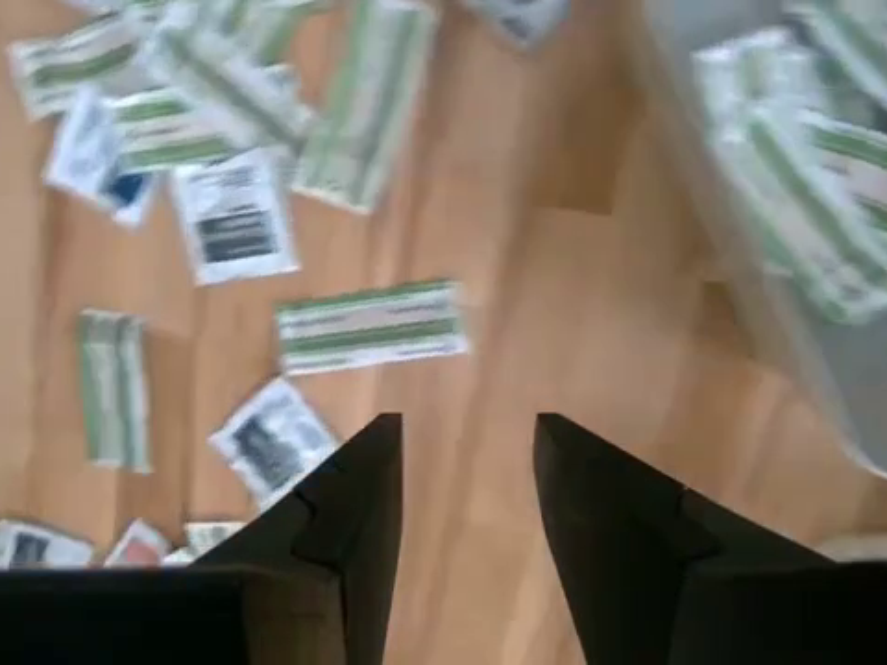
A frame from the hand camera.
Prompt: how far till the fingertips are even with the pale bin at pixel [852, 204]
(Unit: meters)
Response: 0.129

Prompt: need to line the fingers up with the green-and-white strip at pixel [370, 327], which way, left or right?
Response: left

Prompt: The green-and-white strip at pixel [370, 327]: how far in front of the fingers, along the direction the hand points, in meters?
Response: 0.167

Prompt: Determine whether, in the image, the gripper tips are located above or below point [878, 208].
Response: below

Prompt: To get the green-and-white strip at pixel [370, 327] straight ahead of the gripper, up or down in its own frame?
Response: down

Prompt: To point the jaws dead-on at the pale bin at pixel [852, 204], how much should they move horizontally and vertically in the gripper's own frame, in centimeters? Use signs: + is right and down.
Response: +15.1, -2.3

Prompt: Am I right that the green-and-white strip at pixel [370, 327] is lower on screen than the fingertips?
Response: no

